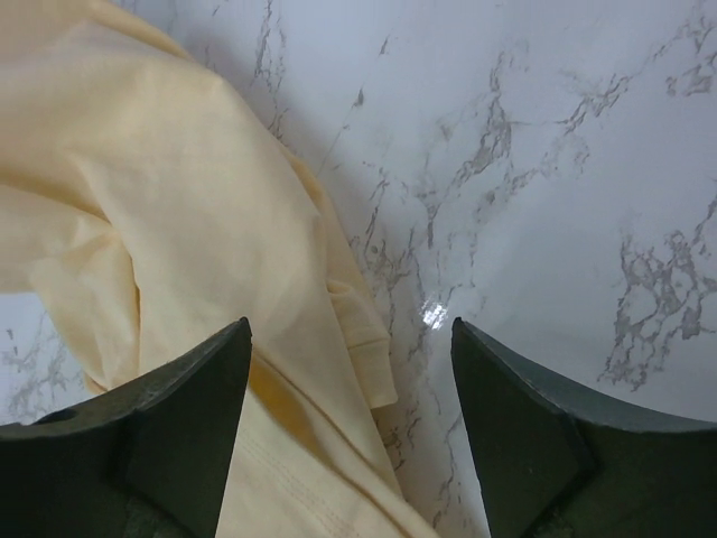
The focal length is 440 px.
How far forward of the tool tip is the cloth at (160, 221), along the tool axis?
6.1 cm
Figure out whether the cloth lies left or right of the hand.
left
